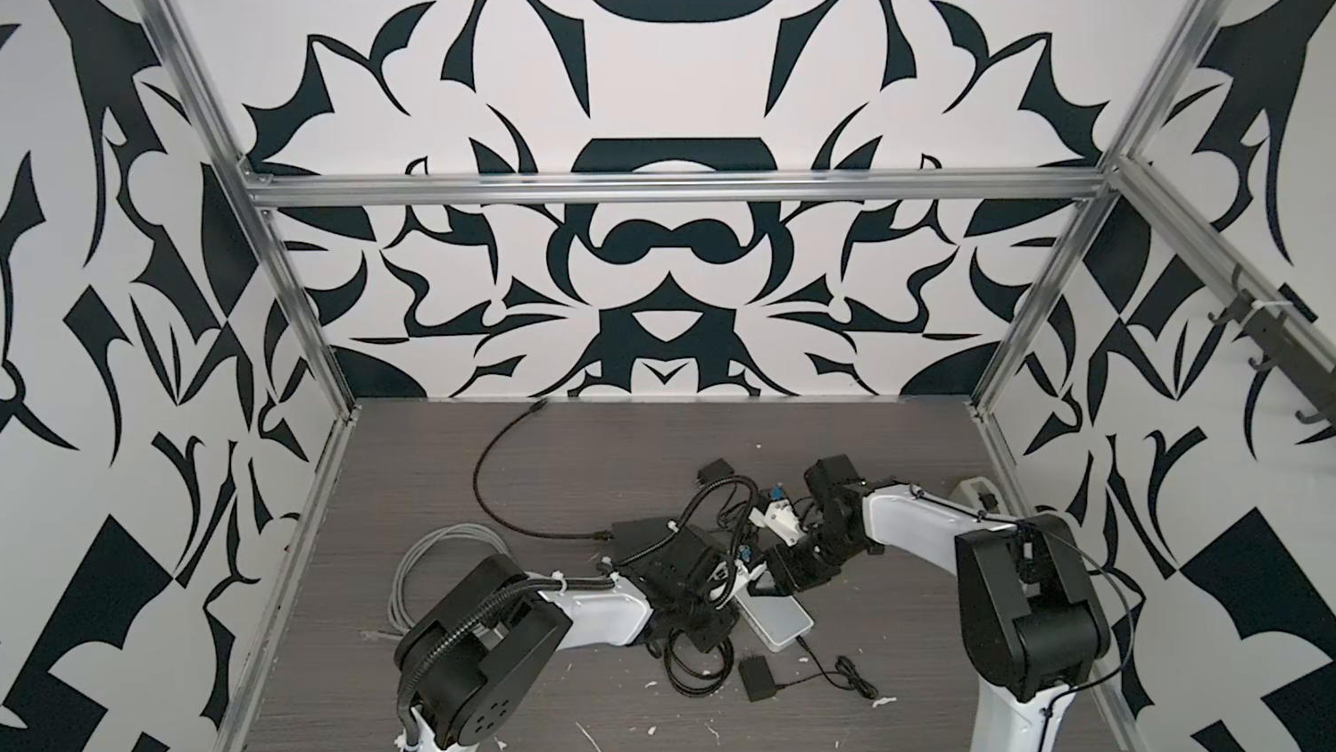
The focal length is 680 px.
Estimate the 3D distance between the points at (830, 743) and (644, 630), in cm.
32.4
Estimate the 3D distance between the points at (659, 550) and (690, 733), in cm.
25.6
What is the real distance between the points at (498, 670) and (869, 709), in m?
0.57
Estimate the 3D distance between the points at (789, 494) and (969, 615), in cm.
35.4
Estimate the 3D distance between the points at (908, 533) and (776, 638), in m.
0.30
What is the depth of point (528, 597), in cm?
56.7
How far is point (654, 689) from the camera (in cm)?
90.1
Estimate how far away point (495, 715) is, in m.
0.54
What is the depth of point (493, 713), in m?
0.53
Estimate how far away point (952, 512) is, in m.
0.64
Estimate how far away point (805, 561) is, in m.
0.88
